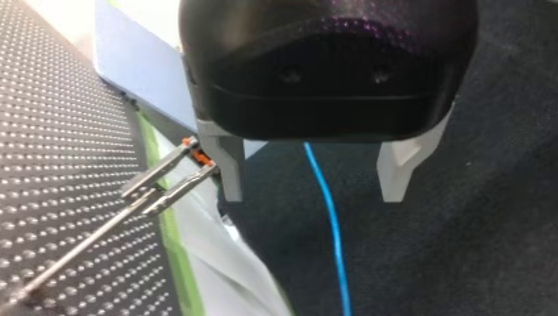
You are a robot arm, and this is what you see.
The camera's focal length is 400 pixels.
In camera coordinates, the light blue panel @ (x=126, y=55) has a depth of 95.5 centimeters.
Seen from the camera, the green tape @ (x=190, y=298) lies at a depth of 49.9 centimeters.
